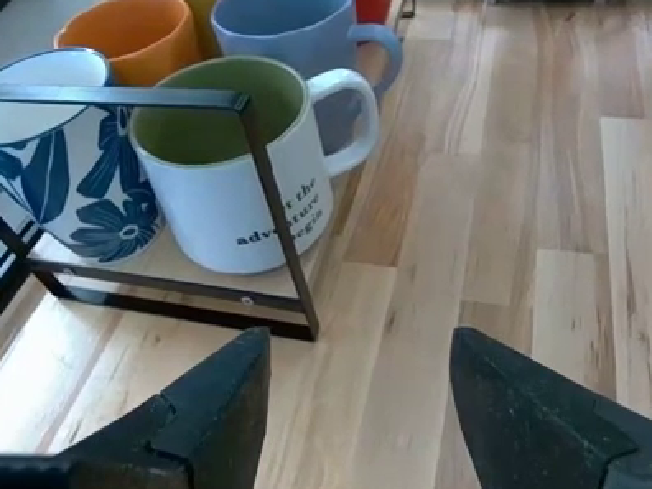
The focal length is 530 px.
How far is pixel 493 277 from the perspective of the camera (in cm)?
34.5

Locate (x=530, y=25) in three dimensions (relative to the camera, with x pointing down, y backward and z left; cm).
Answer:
(-21.4, -52.8, -20.1)

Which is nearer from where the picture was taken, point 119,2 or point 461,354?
point 461,354

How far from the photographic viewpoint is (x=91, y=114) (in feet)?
0.866

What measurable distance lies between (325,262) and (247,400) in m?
0.289

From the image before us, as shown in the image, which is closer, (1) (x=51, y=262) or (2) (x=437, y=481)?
(2) (x=437, y=481)

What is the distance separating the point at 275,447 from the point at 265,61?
0.213m

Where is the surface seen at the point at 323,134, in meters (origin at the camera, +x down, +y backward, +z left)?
(-0.070, -0.340, 0.002)

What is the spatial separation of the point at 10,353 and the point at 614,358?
38.2 centimetres

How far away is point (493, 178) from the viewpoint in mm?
401

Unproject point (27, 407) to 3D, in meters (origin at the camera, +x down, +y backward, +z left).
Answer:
(0.103, -0.328, 0.188)

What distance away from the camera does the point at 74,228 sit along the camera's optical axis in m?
0.300

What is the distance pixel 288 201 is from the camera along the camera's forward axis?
27.6cm

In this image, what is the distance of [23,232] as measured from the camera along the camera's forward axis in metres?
0.407

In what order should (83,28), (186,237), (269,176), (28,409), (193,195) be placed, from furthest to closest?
(83,28) → (28,409) → (186,237) → (193,195) → (269,176)

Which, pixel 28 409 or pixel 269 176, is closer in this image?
pixel 269 176

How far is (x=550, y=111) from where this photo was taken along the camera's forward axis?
44.2cm

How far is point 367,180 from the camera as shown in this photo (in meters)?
0.418

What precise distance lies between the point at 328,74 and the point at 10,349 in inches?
11.01

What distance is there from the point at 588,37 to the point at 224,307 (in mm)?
418

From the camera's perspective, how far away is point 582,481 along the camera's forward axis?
0.063m

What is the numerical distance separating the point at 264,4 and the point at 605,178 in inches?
10.55

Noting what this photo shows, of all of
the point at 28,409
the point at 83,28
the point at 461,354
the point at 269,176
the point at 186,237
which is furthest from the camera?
the point at 83,28
